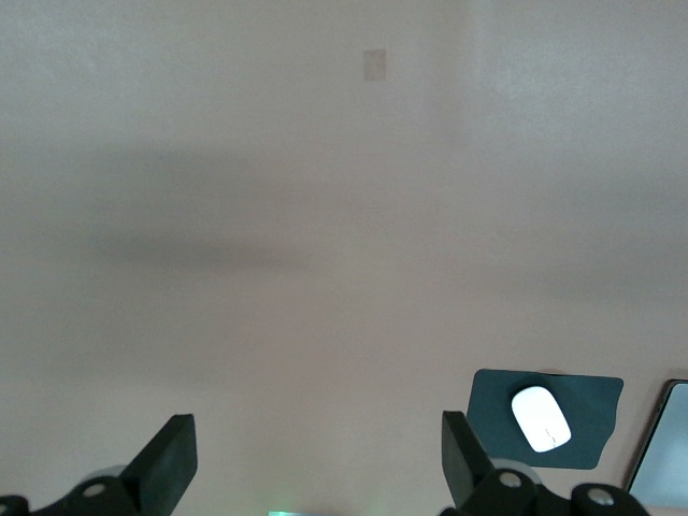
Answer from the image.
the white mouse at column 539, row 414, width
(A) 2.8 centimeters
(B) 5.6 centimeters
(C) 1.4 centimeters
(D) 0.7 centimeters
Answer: B
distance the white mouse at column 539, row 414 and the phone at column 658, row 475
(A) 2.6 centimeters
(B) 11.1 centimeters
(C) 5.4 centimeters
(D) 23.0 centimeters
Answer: D
